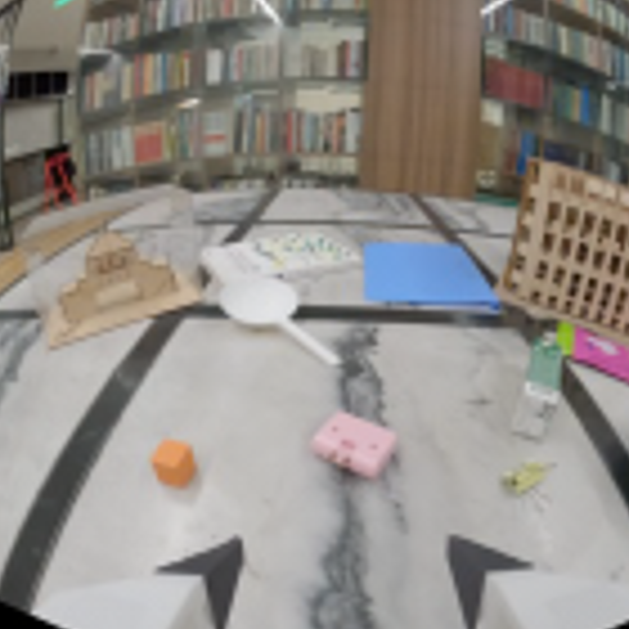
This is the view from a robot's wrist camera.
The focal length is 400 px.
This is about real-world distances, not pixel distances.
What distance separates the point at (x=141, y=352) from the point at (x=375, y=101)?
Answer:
It's about 2055 millimetres.
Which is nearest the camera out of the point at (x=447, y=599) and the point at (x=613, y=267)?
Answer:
The point at (x=447, y=599) is closest.
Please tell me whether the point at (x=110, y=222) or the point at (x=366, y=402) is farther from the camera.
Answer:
The point at (x=110, y=222) is more distant.
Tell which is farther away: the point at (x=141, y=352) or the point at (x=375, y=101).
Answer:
That's the point at (x=375, y=101).
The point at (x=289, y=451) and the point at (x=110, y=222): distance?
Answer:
Best guess: 475 millimetres.
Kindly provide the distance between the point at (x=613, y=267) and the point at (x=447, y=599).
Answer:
That's roughly 610 millimetres.
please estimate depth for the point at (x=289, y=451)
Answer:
Its depth is about 352 millimetres.
